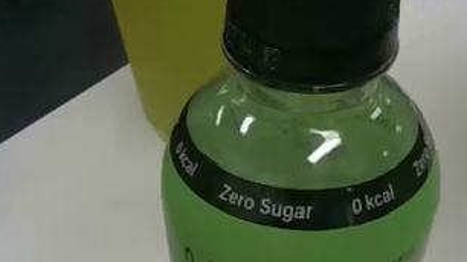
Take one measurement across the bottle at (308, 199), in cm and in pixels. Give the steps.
True size ≈ 5.8 cm
Edges: (165, 218), (438, 182)
Apparent size = √((438 − 165)² + (218 − 182)²) = 275 px
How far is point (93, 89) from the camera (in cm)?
42.2
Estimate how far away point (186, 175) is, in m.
0.12
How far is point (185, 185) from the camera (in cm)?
12.1
